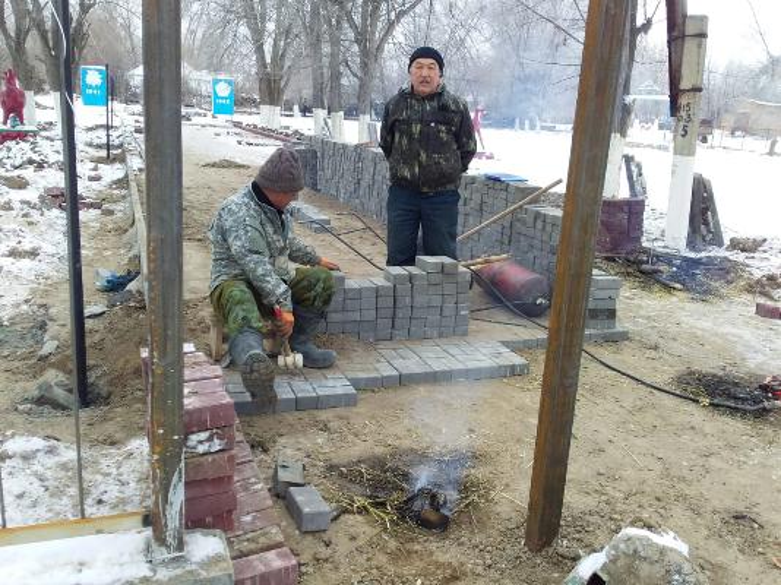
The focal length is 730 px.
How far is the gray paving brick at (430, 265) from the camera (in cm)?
512.1
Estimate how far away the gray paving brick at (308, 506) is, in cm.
292.2
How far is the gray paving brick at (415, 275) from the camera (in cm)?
509.0
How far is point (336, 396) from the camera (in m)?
4.105
